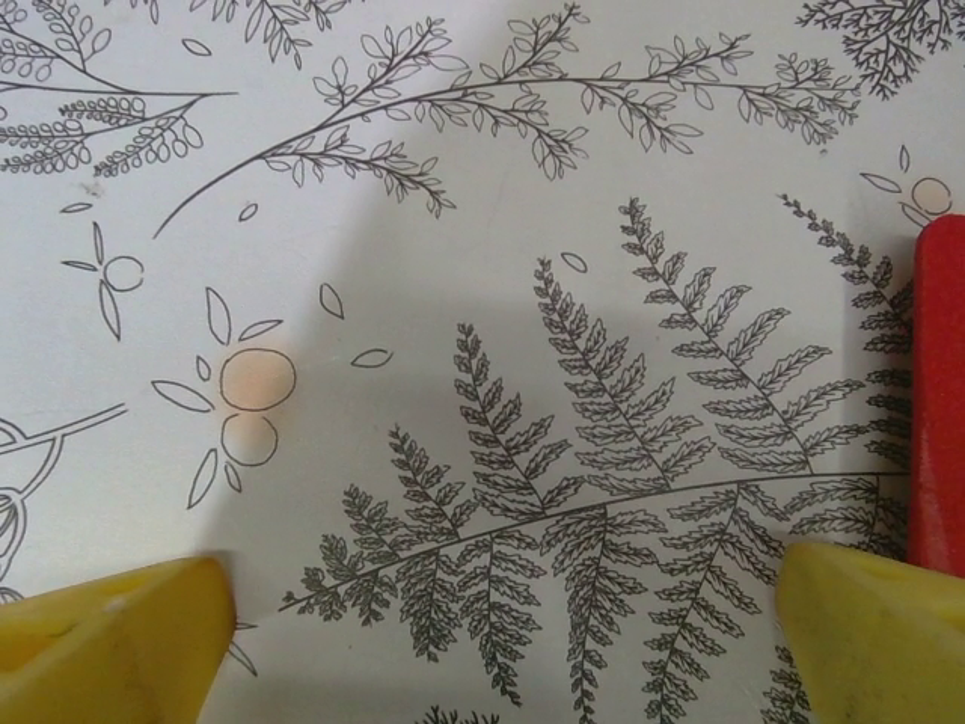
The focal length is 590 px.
the card holder @ column 938, row 392 in-plane end effector correction: 6.9 cm to the right, 2.8 cm up
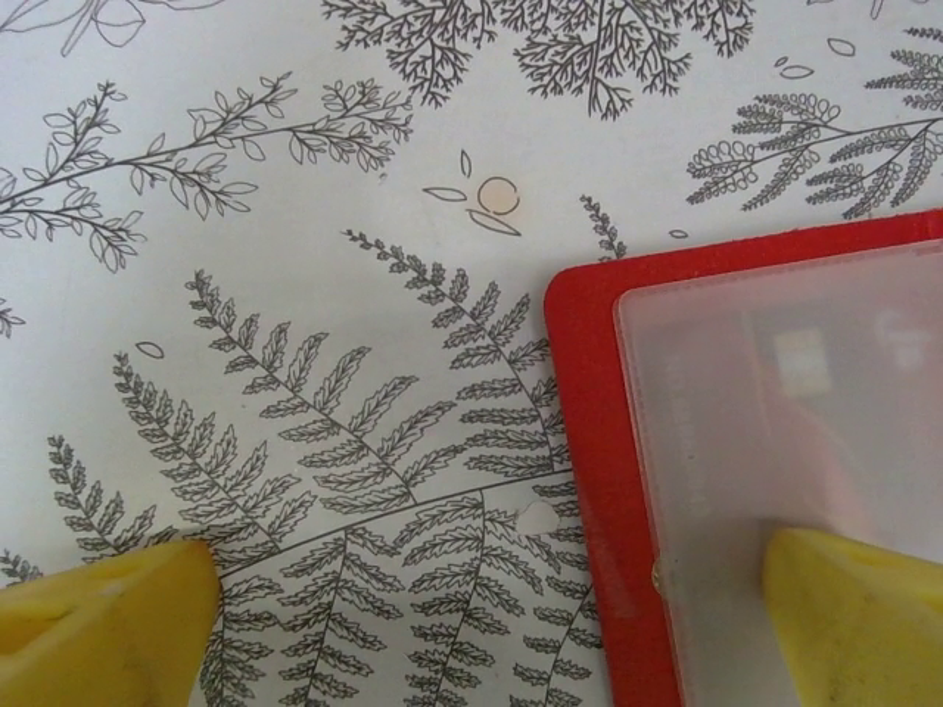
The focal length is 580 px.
the red cover @ column 584, row 442 in-plane end effector correction: 1.6 cm to the right, 1.6 cm up
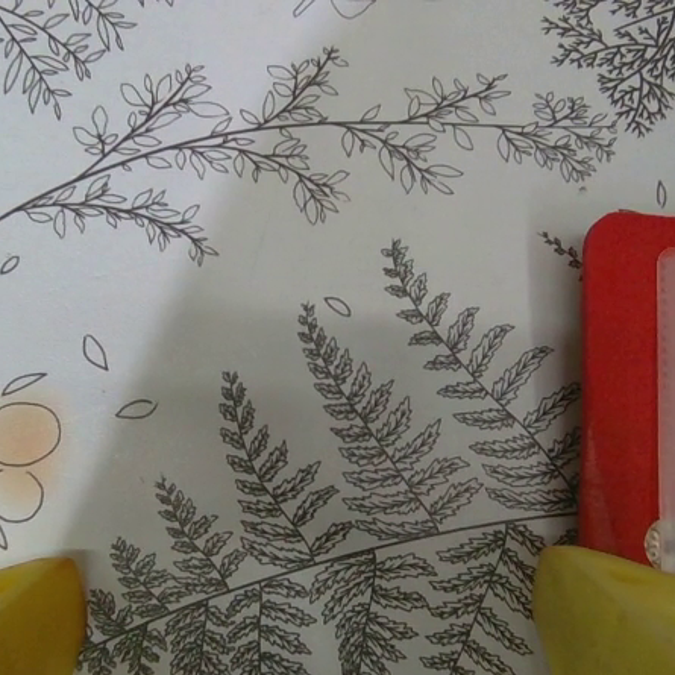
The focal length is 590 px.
the snap stud @ column 665, row 537 in-plane end effector correction: 5.8 cm to the right, 0.5 cm up
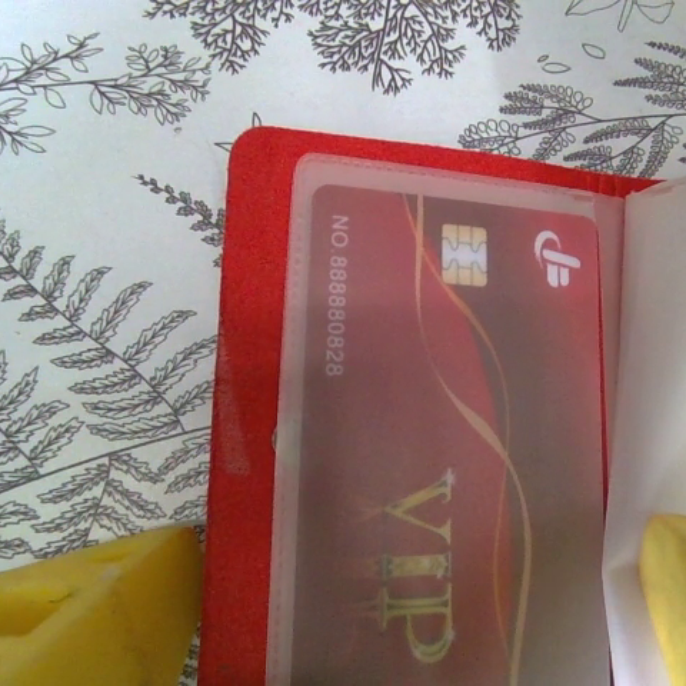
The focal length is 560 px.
the wallet @ column 249, row 286 in-plane end effector correction: 2.8 cm to the left, 4.0 cm up
